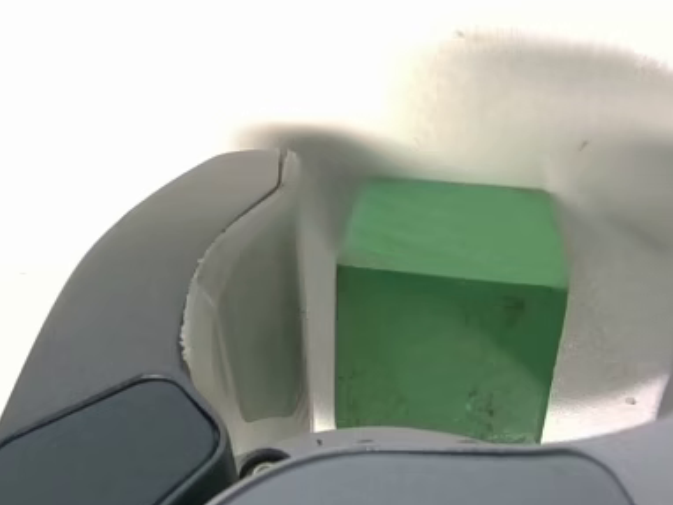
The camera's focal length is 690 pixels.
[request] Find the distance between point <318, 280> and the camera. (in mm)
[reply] 166 millimeters
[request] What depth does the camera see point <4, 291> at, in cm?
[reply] 19.1 centimeters
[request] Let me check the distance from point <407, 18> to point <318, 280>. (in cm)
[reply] 6.4 centimeters
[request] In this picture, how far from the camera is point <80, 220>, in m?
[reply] 0.174 meters
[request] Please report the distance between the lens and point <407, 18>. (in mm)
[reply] 136 millimeters
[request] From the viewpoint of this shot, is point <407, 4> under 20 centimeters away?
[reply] Yes
